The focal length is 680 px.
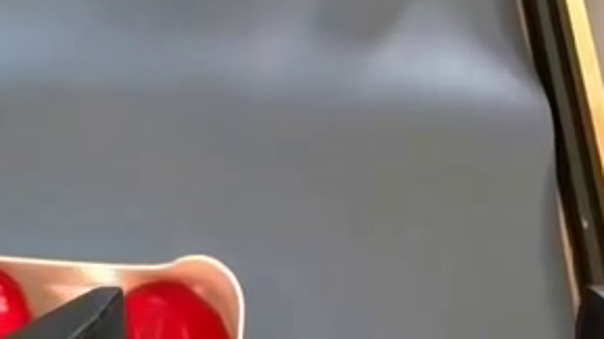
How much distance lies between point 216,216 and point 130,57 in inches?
4.53

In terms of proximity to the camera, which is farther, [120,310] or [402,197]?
[402,197]

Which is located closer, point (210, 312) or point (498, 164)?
point (210, 312)

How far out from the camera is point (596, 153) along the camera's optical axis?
0.395 meters

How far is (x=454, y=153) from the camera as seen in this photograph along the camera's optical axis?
41.4cm

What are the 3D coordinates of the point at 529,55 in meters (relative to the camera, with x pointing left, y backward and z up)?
(-0.142, -0.425, 0.070)

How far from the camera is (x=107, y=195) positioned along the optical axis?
0.391m

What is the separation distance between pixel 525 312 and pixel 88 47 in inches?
12.06

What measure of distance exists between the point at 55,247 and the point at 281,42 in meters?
0.184

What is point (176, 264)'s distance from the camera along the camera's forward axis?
309mm

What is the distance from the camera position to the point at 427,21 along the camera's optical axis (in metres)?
0.440

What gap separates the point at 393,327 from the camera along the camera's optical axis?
0.377 meters

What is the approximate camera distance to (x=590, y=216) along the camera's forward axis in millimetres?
384

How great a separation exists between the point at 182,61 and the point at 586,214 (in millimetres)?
256

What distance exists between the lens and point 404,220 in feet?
1.307

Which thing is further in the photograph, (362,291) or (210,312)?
(362,291)

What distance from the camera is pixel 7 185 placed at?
389 mm

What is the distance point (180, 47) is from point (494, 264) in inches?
9.12

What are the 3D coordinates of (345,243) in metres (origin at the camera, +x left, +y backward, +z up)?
(-0.026, -0.392, -0.043)

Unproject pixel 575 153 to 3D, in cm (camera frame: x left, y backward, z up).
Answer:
(-16.0, -39.5, 0.9)

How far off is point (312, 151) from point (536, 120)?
0.135 meters

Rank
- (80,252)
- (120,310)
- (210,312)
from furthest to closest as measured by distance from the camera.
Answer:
(80,252) → (210,312) → (120,310)

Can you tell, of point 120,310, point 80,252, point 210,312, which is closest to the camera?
point 120,310
